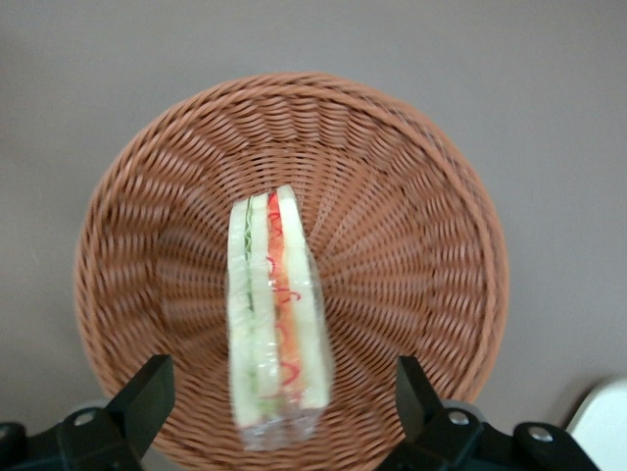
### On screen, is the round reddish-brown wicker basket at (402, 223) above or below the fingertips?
above

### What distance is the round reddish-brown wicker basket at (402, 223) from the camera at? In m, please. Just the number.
0.292

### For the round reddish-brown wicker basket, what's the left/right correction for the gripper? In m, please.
right 0.079

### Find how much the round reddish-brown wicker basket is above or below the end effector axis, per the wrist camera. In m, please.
up 0.044

